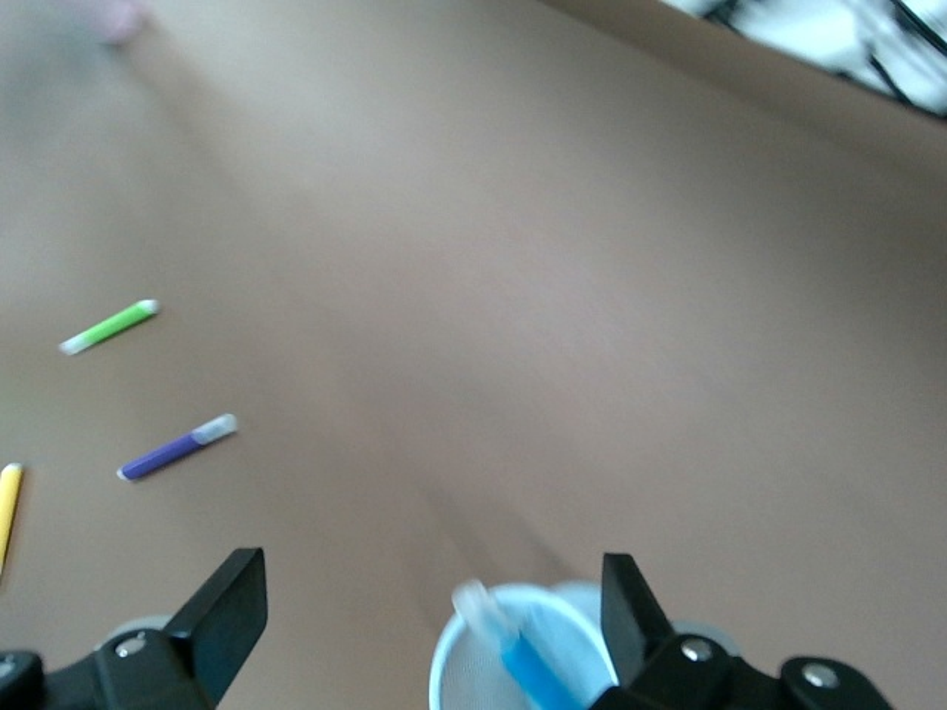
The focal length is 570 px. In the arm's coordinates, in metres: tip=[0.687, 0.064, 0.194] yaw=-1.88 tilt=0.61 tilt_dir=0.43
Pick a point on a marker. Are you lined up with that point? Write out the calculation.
Marker: pixel (218, 428)
Where the gripper would land if it went straight down: (599, 553)
Gap right in the picture ~ -0.314 m
Gap up in the picture ~ 0.105 m
Picture right, in the arm's axes = (cos(yaw), sin(yaw)) = (cos(-1.88), sin(-1.88)) = (-0.304, -0.953)
Picture up, in the arm's axes = (-sin(yaw), cos(yaw)) = (0.953, -0.304)
Move = gap right * picture right + gap up * picture up = -0.314 * (-0.304, -0.953) + 0.105 * (0.953, -0.304) = (0.196, 0.267) m
Goal = tip + move = (0.687, 0.064) + (0.196, 0.267) = (0.883, 0.331) m
Length of the move = sqrt(0.196**2 + 0.267**2) = 0.331 m
Lined up (within 0.02 m)? 0.331 >= 0.02, so no
